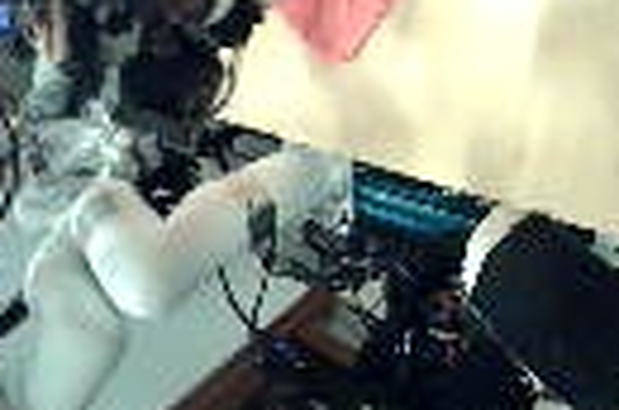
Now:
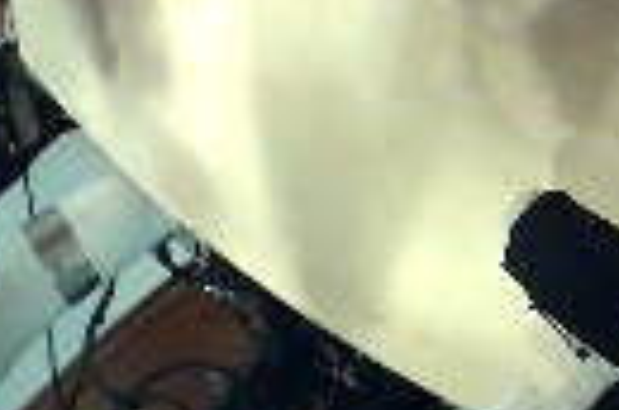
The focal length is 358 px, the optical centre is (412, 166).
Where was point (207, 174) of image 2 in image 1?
[398, 97]
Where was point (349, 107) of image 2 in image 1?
[501, 15]
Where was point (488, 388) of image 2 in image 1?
[599, 186]
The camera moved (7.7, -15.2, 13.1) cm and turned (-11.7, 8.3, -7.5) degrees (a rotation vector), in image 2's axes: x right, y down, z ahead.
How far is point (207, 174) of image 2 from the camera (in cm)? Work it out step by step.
Match in image 1: (398, 97)
Lens distortion: too large to triangulate
Depth ≈ 20.6 cm
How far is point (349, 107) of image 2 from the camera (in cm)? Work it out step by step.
Match in image 1: (501, 15)
Lens distortion: too large to triangulate
Depth ≈ 12.9 cm
